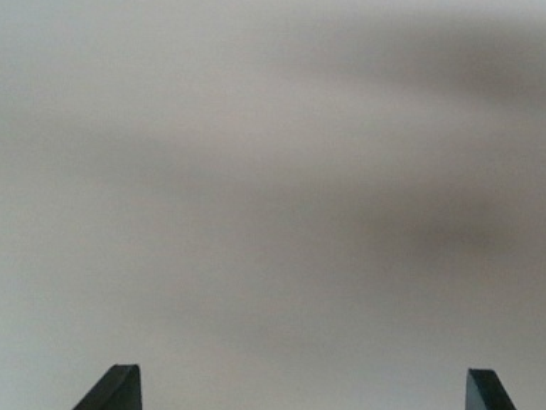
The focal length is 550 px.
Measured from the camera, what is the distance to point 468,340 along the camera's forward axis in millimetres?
318

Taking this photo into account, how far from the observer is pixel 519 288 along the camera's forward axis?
0.963 ft

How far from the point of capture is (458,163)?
0.277 meters

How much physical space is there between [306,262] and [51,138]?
0.177 metres

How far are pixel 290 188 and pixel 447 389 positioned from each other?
15.9cm

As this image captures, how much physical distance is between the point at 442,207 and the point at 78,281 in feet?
0.841

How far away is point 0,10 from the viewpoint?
0.334 metres

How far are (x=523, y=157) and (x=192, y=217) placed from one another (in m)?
0.196

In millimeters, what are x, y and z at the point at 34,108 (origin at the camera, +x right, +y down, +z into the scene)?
(-145, -60, 354)

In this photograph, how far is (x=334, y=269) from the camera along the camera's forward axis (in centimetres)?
32.9

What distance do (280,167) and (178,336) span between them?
153 mm

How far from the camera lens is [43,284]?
1.364 feet

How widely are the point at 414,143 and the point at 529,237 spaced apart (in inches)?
3.13

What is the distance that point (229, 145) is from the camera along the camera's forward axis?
1.046 ft

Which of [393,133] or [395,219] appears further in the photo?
[395,219]

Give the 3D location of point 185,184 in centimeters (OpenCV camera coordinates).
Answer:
(-5.1, -1.3, 34.0)

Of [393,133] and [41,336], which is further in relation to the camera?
[41,336]

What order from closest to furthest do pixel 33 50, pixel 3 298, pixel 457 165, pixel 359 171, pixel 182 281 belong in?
pixel 457 165 → pixel 359 171 → pixel 33 50 → pixel 182 281 → pixel 3 298

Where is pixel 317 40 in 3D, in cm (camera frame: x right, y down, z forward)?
(2.3, -8.4, 27.6)

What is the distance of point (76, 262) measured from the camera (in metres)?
0.397

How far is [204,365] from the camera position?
39.7cm

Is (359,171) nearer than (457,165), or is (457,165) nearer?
(457,165)

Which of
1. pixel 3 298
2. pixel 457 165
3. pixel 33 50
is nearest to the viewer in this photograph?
pixel 457 165
